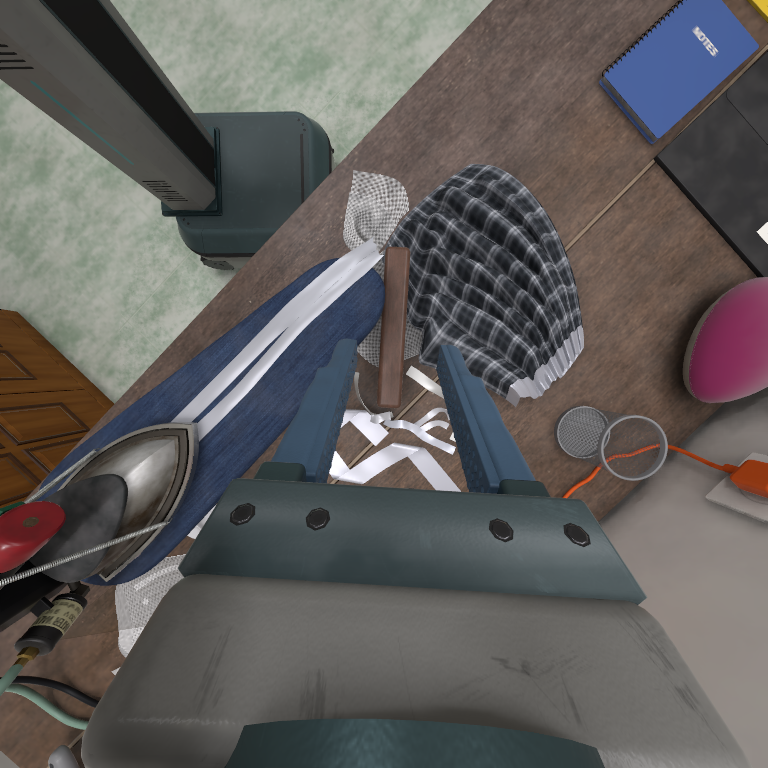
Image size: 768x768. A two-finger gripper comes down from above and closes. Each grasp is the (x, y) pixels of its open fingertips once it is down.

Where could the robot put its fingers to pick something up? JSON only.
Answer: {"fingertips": [[602, 473], [624, 410]]}

